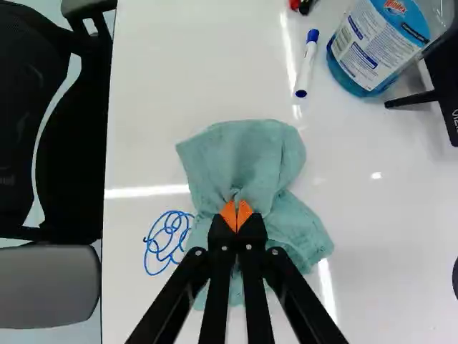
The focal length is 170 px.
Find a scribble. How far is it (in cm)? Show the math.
Location: (159, 240)
Edges: (155, 275), (173, 210)
Size in the image = √((173 - 155)² + (275 - 210)²) = 67 px
Physical size ≈ 8.2 cm
Depth = focal length · physical size / size in the image = 170 · 8.2 / 67 = 20.8 cm
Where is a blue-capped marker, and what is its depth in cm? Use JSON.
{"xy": [303, 82], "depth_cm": 25.3}
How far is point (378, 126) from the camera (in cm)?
25.6
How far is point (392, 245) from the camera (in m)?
0.223
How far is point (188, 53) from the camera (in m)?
0.275
